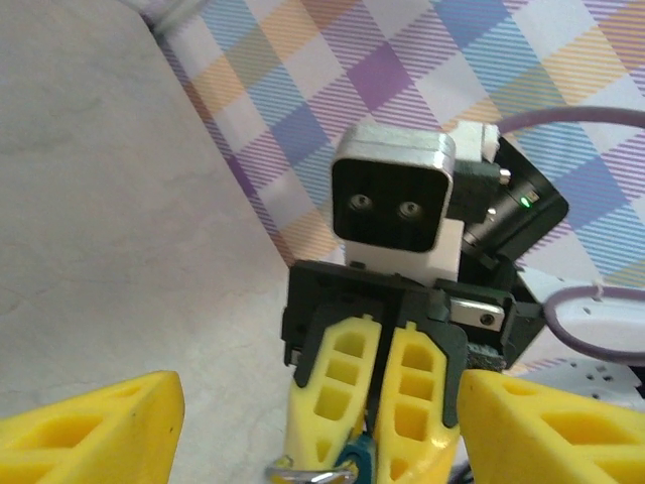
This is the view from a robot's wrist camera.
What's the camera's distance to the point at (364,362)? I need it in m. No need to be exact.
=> Roughly 0.14 m.
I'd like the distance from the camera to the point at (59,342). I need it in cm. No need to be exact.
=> Maybe 28 cm.
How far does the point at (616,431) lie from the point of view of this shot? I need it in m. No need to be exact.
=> That's 0.07 m.
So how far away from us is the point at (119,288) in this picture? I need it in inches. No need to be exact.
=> It's 14 in away.
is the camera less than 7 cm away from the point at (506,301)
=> no
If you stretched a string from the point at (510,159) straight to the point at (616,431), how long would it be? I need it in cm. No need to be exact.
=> About 17 cm, straight-line.
